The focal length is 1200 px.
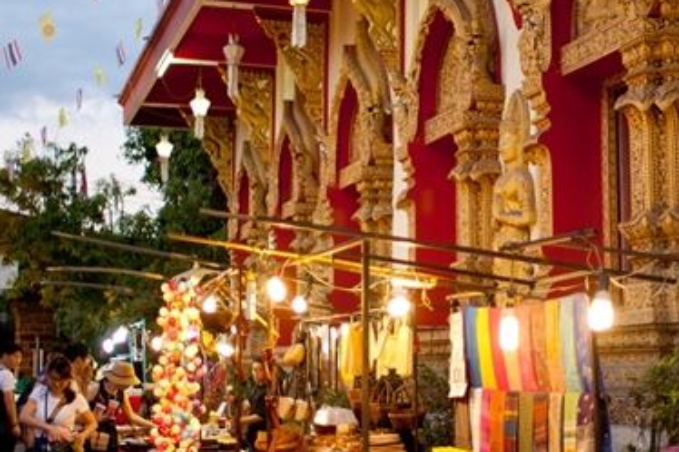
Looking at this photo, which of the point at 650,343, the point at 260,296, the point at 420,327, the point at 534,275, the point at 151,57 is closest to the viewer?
the point at 650,343

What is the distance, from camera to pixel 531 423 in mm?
7771

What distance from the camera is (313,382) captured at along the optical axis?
12681mm

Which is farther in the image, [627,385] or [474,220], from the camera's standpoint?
[474,220]

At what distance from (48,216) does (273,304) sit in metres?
10.3

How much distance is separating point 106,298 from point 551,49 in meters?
16.5

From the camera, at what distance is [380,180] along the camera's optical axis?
41.6ft

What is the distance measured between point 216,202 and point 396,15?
439 inches

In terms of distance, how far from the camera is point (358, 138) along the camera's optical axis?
13.7 meters

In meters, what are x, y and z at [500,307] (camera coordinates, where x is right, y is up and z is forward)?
(1.17, -0.60, 8.67)

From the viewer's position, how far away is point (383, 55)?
1202 cm

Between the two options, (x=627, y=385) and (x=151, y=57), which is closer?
(x=627, y=385)

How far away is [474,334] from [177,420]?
3.33 metres

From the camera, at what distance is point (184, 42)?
1666 centimetres

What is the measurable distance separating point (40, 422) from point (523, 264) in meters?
3.92

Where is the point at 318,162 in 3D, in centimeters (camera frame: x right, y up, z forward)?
(-25, 80, 1539)

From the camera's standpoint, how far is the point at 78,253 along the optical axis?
68.1ft

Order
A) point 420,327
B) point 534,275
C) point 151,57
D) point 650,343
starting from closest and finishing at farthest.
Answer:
point 650,343 → point 534,275 → point 420,327 → point 151,57

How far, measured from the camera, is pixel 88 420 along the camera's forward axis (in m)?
9.78

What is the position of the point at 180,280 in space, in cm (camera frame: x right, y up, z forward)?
(-155, -54, 1205)

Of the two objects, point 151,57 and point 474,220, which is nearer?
point 474,220

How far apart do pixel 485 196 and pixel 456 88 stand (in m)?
1.19

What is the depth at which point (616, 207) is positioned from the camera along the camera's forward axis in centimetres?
828
